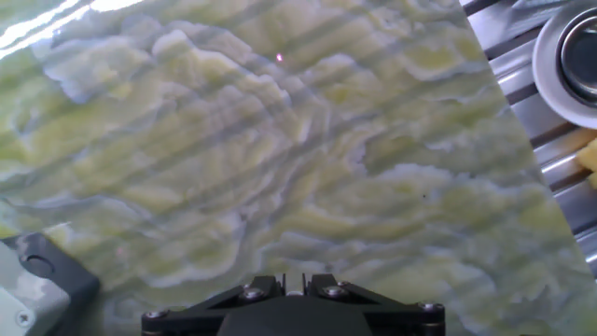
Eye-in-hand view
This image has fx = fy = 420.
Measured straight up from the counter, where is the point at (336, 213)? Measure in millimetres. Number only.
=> 0
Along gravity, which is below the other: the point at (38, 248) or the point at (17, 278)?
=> point at (38, 248)
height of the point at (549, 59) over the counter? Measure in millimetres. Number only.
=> 17
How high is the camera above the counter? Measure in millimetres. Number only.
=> 341
